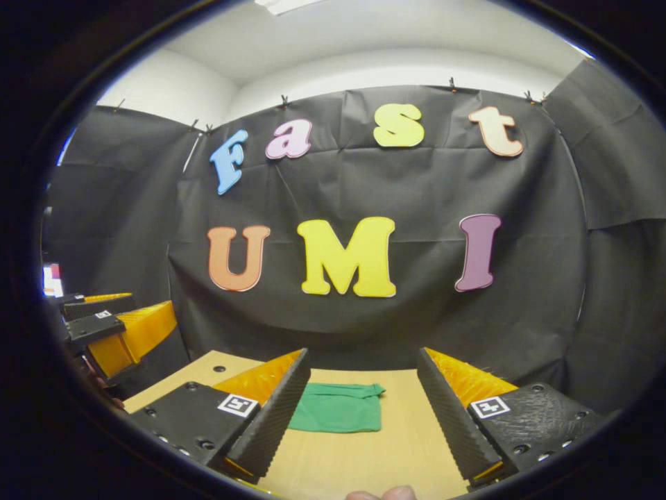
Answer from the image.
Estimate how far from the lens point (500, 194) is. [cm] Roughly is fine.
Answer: Point (500, 194) sits about 60 cm away.
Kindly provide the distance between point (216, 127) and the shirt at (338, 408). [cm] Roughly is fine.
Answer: That's roughly 172 cm.
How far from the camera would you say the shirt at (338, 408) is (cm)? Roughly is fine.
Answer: It's about 49 cm away.
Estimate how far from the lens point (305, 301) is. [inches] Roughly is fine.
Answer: Close to 31 in.
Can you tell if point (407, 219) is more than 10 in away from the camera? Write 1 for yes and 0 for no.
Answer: 1
